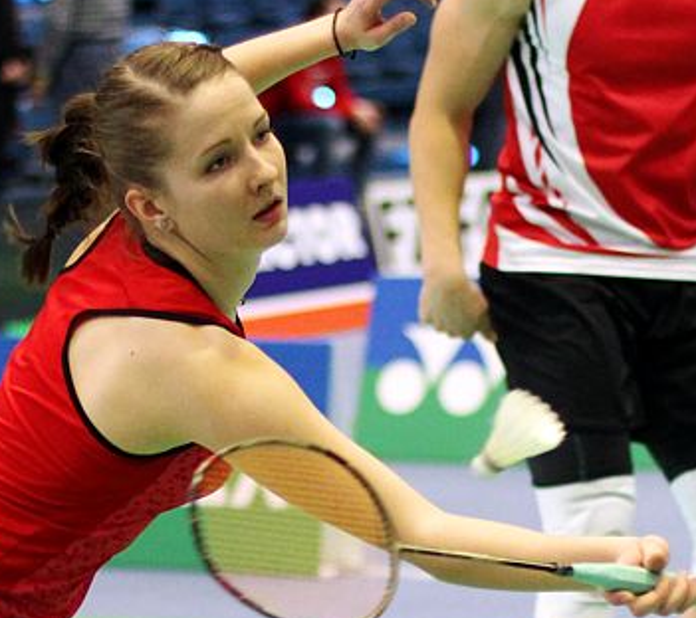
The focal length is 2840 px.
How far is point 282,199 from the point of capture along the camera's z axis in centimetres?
352

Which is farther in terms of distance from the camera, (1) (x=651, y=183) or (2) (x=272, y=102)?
(2) (x=272, y=102)

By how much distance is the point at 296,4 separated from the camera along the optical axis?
70.5 ft

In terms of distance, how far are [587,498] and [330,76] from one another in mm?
12774

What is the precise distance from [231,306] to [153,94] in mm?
296

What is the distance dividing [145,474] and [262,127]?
0.46 meters

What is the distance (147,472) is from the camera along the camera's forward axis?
3552 millimetres

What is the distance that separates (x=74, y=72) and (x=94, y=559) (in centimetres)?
1249

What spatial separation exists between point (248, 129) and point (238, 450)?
0.47m

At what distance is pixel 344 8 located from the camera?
416 cm

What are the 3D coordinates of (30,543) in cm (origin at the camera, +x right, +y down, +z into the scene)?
(-40, 30, 357)

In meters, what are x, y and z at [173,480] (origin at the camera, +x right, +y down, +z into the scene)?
(-0.22, 0.22, 3.62)

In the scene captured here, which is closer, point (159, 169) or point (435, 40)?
point (159, 169)

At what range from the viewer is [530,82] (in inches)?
205

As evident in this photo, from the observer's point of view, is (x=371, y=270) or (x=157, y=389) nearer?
(x=157, y=389)

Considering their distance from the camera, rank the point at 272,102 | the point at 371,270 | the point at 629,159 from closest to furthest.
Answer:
the point at 629,159 → the point at 371,270 → the point at 272,102

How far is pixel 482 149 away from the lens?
17.9 metres

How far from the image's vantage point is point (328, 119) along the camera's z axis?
17.5 metres

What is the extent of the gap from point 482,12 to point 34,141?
1535 mm

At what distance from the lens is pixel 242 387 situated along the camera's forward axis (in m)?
3.41

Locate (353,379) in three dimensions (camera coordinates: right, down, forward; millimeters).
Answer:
(26, 308, 12420)

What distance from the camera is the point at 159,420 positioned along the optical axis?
3.46 m

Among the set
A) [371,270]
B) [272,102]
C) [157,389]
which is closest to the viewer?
[157,389]
